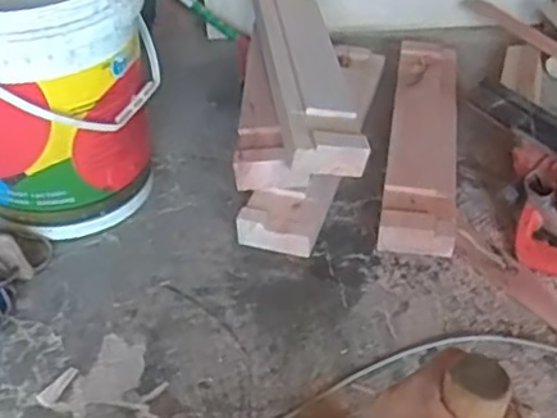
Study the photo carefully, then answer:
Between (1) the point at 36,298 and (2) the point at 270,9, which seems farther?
(2) the point at 270,9

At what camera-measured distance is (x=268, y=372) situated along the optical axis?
922mm

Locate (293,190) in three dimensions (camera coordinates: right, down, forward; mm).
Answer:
(24, -28, 1119)

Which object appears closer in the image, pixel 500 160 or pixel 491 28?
pixel 500 160

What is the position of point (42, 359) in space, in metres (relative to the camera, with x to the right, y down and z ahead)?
(-0.305, 0.196, 0.948)

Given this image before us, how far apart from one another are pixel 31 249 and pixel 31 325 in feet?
0.40

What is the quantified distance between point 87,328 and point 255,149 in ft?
1.18

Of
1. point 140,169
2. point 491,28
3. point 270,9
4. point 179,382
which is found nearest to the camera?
point 179,382

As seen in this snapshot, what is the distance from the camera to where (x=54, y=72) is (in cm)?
93.0

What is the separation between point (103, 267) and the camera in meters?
1.06

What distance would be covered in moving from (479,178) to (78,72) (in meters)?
0.66

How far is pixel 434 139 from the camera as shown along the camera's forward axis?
3.869 feet

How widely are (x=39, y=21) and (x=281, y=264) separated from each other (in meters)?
0.45

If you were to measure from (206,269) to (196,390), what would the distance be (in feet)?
0.68

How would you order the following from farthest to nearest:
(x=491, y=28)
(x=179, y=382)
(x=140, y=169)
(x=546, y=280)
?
1. (x=491, y=28)
2. (x=140, y=169)
3. (x=546, y=280)
4. (x=179, y=382)

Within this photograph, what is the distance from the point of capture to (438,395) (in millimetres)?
381

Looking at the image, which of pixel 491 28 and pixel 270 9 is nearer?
pixel 270 9

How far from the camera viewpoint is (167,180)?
4.011 ft

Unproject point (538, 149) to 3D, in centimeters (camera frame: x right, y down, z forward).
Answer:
(38.7, -8.9, 106.1)

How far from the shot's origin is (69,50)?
0.93m

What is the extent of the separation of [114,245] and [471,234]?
542mm

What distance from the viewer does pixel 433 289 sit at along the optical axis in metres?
1.02

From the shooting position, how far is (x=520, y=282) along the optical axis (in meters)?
1.02
